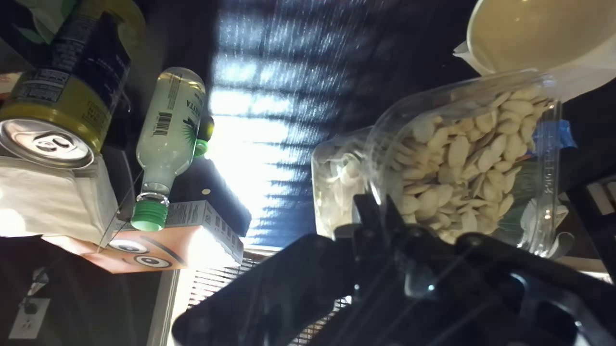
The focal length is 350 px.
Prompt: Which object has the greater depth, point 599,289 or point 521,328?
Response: point 599,289

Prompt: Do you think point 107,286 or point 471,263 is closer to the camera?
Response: point 471,263

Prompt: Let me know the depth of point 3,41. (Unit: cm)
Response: 20.8

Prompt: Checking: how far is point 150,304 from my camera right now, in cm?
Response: 120.5

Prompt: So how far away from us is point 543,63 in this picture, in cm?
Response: 30.4

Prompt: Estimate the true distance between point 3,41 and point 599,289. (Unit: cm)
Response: 30.3

